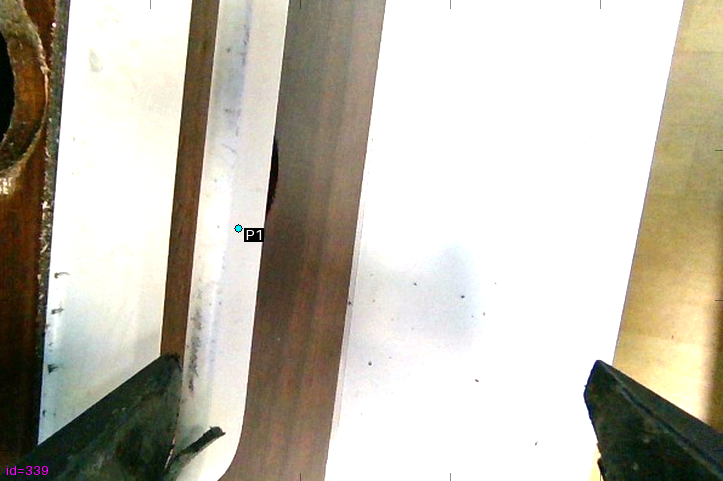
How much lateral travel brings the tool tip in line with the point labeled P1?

left 2.9 centimeters

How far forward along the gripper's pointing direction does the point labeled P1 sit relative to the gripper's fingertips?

0.8 centimeters

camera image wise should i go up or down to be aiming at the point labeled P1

up

